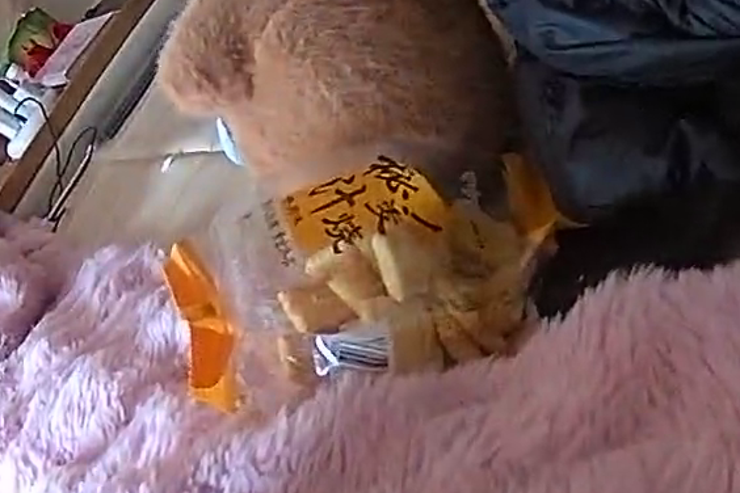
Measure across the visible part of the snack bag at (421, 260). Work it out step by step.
Physical size ≈ 14.3 cm
Edges: (182, 312), (553, 232)
Apparent size = √((553 - 182)² + (312 - 232)²) = 380 px
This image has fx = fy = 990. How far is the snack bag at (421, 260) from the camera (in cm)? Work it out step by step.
Depth = focal length × physical size / apparent size = 990 × 14.3 / 380 = 37.3 cm
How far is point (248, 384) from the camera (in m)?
0.352
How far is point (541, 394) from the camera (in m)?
0.266
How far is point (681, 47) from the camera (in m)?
0.305
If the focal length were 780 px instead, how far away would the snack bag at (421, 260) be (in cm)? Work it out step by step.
Depth = focal length × physical size / apparent size = 780 × 14.3 / 380 = 29.4 cm
